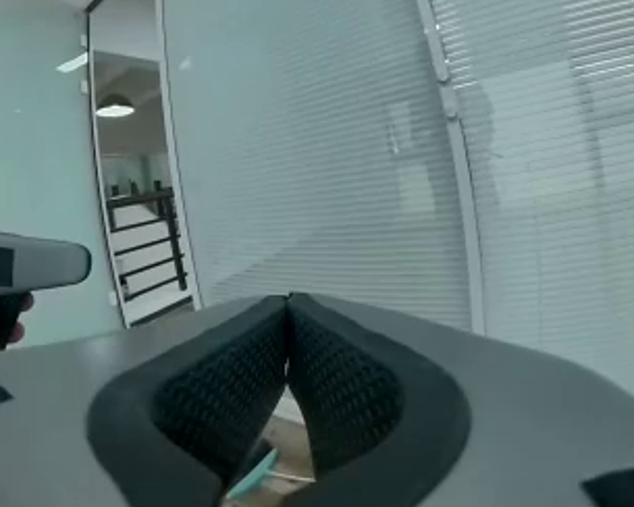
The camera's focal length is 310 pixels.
Query: what is distance of the point at [98, 144] to the camera
Say it as you would aloud.
Result: Sixty-nine inches
Query: So how far away from us is the point at [192, 275] in this picture? Say it as you would aloud.
Result: Fifty-seven inches
Query: Would the point at [292, 163] be more than 20 inches from the camera in this shot? (yes/no)
Result: Yes
Query: Report the point-to-point distance between the point at [387, 136] and the point at [98, 144]. Say it as you would aloud.
Result: Seventy-seven inches
Query: Is the point at [556, 275] in front of the point at [144, 316], as seen from the camera? (yes/no)
Result: Yes
